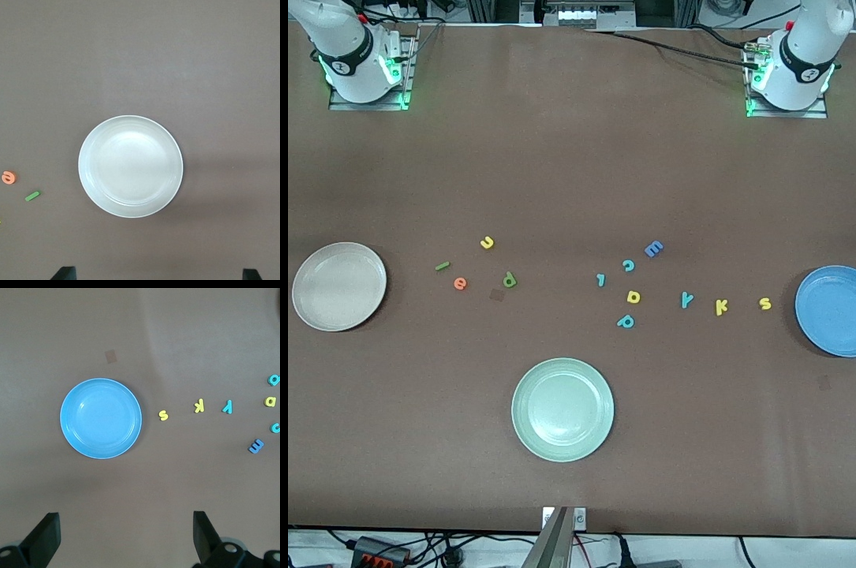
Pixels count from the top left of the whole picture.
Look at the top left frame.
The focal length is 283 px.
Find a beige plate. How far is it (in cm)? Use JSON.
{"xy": [131, 165], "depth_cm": 55.6}
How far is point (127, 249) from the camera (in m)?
0.59
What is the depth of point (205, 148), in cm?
55.0
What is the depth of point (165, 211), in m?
0.58
